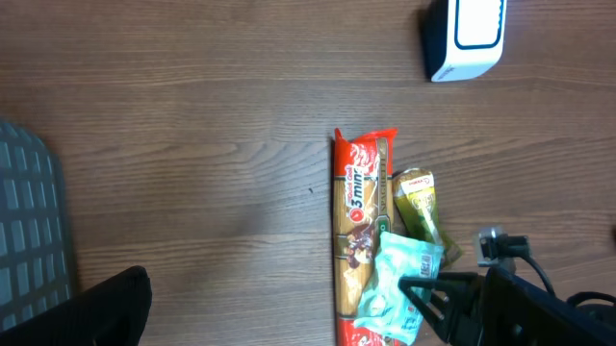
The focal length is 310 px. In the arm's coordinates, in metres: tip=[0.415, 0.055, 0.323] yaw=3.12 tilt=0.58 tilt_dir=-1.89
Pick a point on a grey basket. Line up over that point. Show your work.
Grey basket: pixel (37, 259)
Going straight down, the gripper lands at: (259, 222)
Error right in the image ≈ -0.208 m
Error up in the image ≈ -0.030 m
Image right, in the arm's axes = (cos(yaw), sin(yaw)) = (cos(3.12), sin(3.12)) = (-1.000, 0.022)
Image up, in the arm's axes = (-sin(yaw), cos(yaw)) = (-0.022, -1.000)
Move = error right * image right + error up * image up = -0.208 * (-1.000, 0.022) + (-0.030) * (-0.022, -1.000) = (0.209, 0.025) m
Goal = tip + move = (0.415, 0.055) + (0.209, 0.025) = (0.624, 0.080) m
Distance to move = sqrt(0.209^2 + 0.025^2) = 0.210 m
Lined up to begin with (within 0.02 m)? 0.210 >= 0.02, so no
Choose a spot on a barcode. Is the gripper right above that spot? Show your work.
Barcode: pixel (426, 259)
Going straight down, the gripper lands at: (259, 222)
Error right in the image ≈ 0.203 m
Error up in the image ≈ -0.042 m
Image right, in the arm's axes = (cos(yaw), sin(yaw)) = (cos(3.12), sin(3.12)) = (-1.000, 0.022)
Image up, in the arm's axes = (-sin(yaw), cos(yaw)) = (-0.022, -1.000)
Move = error right * image right + error up * image up = 0.203 * (-1.000, 0.022) + (-0.042) * (-0.022, -1.000) = (-0.202, 0.046) m
Goal = tip + move = (0.415, 0.055) + (-0.202, 0.046) = (0.213, 0.101) m
Distance to move = sqrt((-0.202)^2 + 0.046^2) = 0.207 m
Lined up (within 0.02 m)? 0.207 >= 0.02, so no
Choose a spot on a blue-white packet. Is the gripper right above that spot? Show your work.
Blue-white packet: pixel (407, 256)
Going straight down, the gripper lands at: (259, 222)
Error right in the image ≈ 0.177 m
Error up in the image ≈ -0.038 m
Image right, in the arm's axes = (cos(yaw), sin(yaw)) = (cos(3.12), sin(3.12)) = (-1.000, 0.022)
Image up, in the arm's axes = (-sin(yaw), cos(yaw)) = (-0.022, -1.000)
Move = error right * image right + error up * image up = 0.177 * (-1.000, 0.022) + (-0.038) * (-0.022, -1.000) = (-0.176, 0.042) m
Goal = tip + move = (0.415, 0.055) + (-0.176, 0.042) = (0.239, 0.097) m
Distance to move = sqrt((-0.176)^2 + 0.042^2) = 0.181 m
Lined up (within 0.02 m)? 0.181 >= 0.02, so no
